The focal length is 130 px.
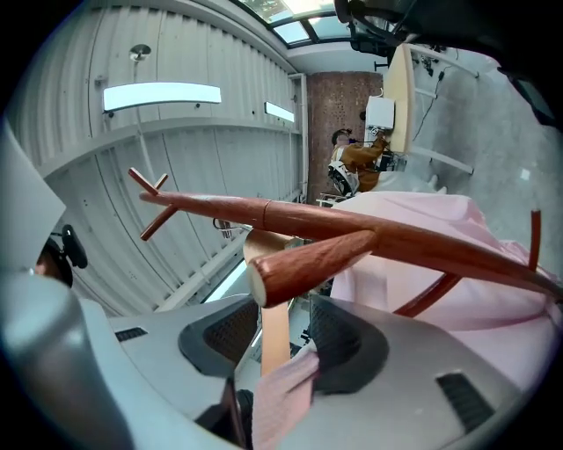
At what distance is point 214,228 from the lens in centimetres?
198.6

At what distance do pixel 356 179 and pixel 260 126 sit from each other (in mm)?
1954

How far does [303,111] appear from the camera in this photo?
3.094 meters

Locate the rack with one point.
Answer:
(352,223)

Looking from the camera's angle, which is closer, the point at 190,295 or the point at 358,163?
the point at 358,163

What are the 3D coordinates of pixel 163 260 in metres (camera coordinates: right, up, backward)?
(-1.459, -0.397, -1.314)

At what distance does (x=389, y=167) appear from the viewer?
2.191 m

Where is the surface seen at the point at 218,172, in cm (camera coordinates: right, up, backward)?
(-93.0, 83.9, -180.5)

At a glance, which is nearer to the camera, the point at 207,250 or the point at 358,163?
the point at 358,163

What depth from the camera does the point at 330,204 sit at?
13.104 feet

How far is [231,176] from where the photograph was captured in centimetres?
205.7

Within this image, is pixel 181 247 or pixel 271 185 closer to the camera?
pixel 181 247

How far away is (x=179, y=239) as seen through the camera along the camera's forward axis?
1.481 metres

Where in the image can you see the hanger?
[321, 221]

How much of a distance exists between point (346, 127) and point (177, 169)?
417.4cm

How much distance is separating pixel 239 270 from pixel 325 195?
3391 millimetres

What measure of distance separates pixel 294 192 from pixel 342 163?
3.083m

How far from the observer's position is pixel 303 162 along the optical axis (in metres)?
3.856

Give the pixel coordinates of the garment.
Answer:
(415, 221)

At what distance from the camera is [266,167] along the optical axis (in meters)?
2.816
